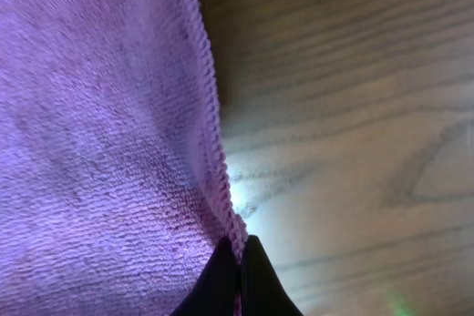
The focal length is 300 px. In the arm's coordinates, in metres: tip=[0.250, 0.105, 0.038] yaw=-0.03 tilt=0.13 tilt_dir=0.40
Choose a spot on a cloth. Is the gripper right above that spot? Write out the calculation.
Cloth: at (91, 215)
Going straight down, the gripper lands at: (225, 183)
Offset right in the picture ≈ -0.062 m
Offset up in the picture ≈ -0.010 m
Picture right, in the arm's axes = (cos(yaw), sin(yaw)) = (cos(-0.03), sin(-0.03)) = (1.000, -0.030)
Picture up, in the arm's axes = (-sin(yaw), cos(yaw)) = (0.030, 1.000)
Move = offset right * picture right + offset up * picture up = -0.062 * (1.000, -0.030) + (-0.010) * (0.030, 1.000) = (-0.062, -0.008) m
Target = tip + move = (0.250, 0.105) + (-0.062, -0.008) = (0.188, 0.097) m
Length of the move = sqrt((-0.062)^2 + (-0.008)^2) = 0.063 m
Lined up (within 0.02 m)? 0.063 >= 0.02, so no
